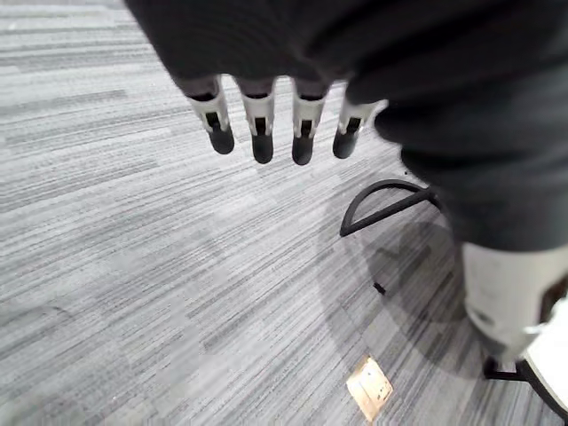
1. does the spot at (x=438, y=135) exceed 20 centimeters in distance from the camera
Nope.
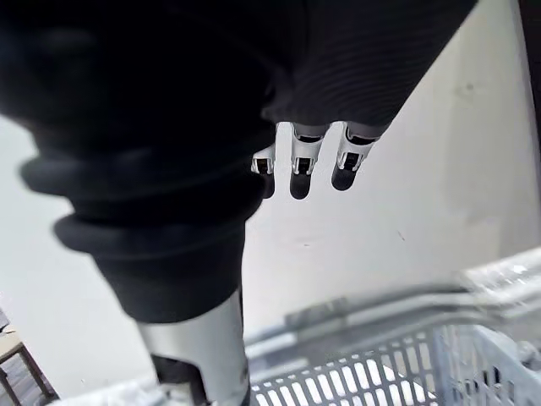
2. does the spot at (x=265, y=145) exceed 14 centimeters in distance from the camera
Nope.
